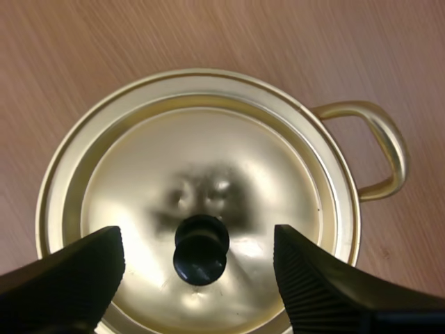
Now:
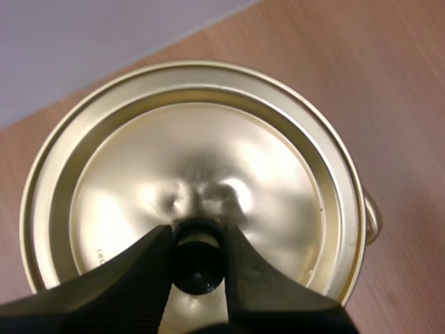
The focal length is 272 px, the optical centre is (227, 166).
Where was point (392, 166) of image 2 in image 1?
[404, 99]
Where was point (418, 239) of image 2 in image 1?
[423, 188]
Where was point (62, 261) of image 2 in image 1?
out of view
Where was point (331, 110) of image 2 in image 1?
[335, 22]
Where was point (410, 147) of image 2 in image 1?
[429, 74]
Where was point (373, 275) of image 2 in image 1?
[370, 230]
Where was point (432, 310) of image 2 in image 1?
[428, 263]
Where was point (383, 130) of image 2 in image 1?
[398, 51]
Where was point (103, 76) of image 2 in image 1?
out of view
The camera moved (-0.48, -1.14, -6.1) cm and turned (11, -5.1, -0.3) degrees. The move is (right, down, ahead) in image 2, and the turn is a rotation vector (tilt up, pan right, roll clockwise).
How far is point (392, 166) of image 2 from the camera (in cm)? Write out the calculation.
Match in image 1: (404, 99)
Lens distortion: small
With the camera's turn undone = (404, 99) rotated by (-11, 5.1, 0.3) degrees = (435, 151)
Shift in x = 435 - 392 = 43 px
Pixels from centre = 435 - 227 = 208 px
Depth = (focal length · move right - pixels from centre · move ahead) / shift = (272 · (-0.48) - 208 · (-6.1)) / 43 = (-130.56 - (-1268.8)) / 43 = 1138.24 / 43 = 26.5 cm
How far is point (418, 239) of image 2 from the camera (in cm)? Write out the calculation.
Match in image 1: (423, 188)
Lens distortion: small
With the camera's turn undone = (423, 188) rotated by (-11, 5.1, 0.3) degrees = (471, 247)
Shift in x = 471 - 418 = 53 px
Pixels from centre = 471 - 227 = 244 px
Depth = (focal length · move right - pixels from centre · move ahead) / shift = (272 · (-0.48) - 244 · (-6.1)) / 53 = (-130.56 - (-1488.4)) / 53 = 1357.84 / 53 = 25.6 cm
